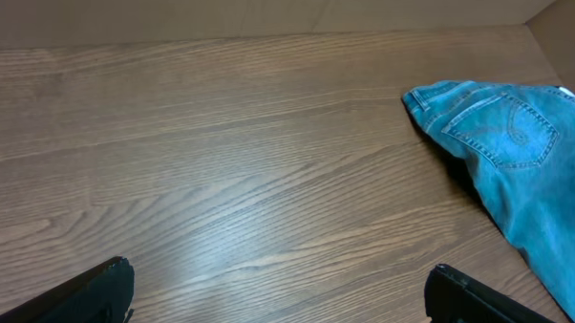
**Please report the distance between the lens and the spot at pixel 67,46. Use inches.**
roughly 18.0 in

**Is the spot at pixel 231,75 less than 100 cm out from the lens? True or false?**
true

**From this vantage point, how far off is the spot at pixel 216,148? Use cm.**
roughly 47.4 cm

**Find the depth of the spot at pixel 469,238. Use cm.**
roughly 55.8 cm

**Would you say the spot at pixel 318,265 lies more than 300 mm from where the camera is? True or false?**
true

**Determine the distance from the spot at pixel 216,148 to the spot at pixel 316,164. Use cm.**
roughly 16.5 cm

